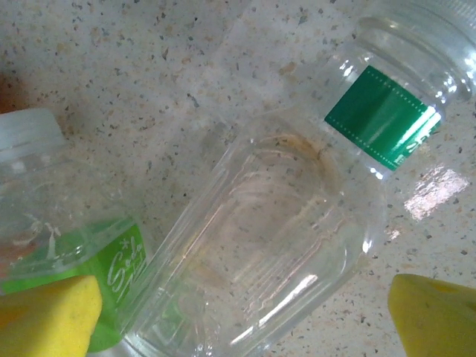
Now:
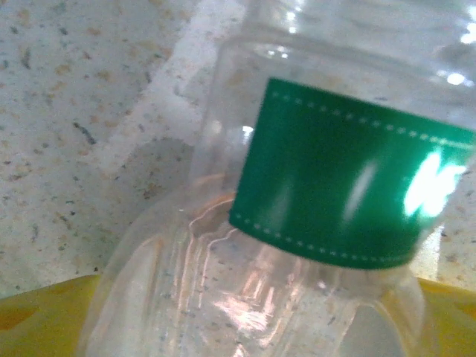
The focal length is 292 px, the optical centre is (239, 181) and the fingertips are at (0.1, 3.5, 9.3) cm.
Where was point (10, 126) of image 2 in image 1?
[147, 94]
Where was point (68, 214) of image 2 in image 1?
[173, 154]
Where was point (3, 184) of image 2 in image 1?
[135, 132]
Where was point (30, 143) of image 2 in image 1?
[157, 105]
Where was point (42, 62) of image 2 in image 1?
[174, 56]
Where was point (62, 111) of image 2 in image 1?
[181, 86]
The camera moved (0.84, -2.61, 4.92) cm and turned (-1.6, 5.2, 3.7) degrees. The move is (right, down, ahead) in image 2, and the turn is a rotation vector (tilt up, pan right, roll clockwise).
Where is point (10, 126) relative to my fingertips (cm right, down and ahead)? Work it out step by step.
In image 1: (147, 94)
Lens distortion: small
With the camera's turn undone = (147, 94) rotated by (1.6, -5.2, -3.7) degrees = (110, 89)
Disparity in x = 110 - 10 = 100 px
Pixels from centre = 110 - 239 = -129 px
Depth = (focal length × move right - pixels from centre × move ahead) / disparity = (292 × 0.84 - (-129) × 4.92) / 100 = (245.28 - (-634.68)) / 100 = 879.96 / 100 = 8.8 cm
Right of the camera = (x - centre x) × depth / focal length = (10 - 239) × 8.8 / 292 = -6.9 cm
Down from the camera = (y - centre y) × depth / focal length = (126 - 181) × 8.8 / 292 = -1.7 cm
Offset = (right, down, depth) - fingertips = (-6.9, -1.7, 8.8) - (0.1, 3.5, 9.3) = (-7.0, -5.2, -0.5) cm
Is that point where the fingertips would close? no
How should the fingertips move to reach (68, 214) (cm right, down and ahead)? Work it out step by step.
In image 1: (173, 154)
Lens distortion: small
With the camera's turn undone = (173, 154) rotated by (1.6, -5.2, -3.7) degrees = (142, 150)
Disparity in x = 142 - 68 = 74 px
Pixels from centre = 142 - 239 = -97 px
Depth = (focal length × move right - pixels from centre × move ahead) / disparity = (292 × 0.84 - (-97) × 4.92) / 74 = (245.28 - (-477.24)) / 74 = 722.52 / 74 = 9.8 cm
Right of the camera = (x - centre x) × depth / focal length = (68 - 239) × 9.8 / 292 = -5.7 cm
Down from the camera = (y - centre y) × depth / focal length = (214 - 181) × 9.8 / 292 = 1.1 cm
Offset = (right, down, depth) - fingertips = (-5.7, 1.1, 9.8) - (0.1, 3.5, 9.3) = (-5.8, -2.4, 0.5) cm
Is that point where the fingertips would close? no
